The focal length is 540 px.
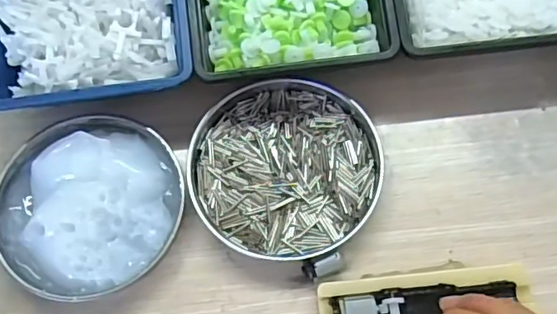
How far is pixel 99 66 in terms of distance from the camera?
385 mm

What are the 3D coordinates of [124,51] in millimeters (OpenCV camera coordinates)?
(-109, -75, 386)

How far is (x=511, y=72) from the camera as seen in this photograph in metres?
0.43

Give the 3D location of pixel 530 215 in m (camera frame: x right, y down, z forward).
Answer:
(0.182, 0.042, 0.387)

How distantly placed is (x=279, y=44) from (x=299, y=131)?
0.216 feet

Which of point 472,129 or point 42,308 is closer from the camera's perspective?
point 42,308

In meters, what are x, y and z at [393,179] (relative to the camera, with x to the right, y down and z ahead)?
(0.086, 0.017, 0.400)

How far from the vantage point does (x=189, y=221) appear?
1.292ft

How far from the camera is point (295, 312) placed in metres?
0.37

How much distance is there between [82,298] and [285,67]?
206 millimetres

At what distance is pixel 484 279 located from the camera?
351 mm

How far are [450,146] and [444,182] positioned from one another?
0.098ft

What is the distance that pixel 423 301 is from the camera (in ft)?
1.14

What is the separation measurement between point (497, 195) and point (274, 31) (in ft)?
0.66

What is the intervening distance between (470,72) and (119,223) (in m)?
0.29

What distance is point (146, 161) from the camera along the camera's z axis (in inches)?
15.46

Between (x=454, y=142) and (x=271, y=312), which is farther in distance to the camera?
(x=454, y=142)

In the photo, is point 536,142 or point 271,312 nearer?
point 271,312

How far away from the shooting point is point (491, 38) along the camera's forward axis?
15.04 inches

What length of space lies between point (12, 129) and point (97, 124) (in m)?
0.07

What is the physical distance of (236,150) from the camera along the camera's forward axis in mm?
400
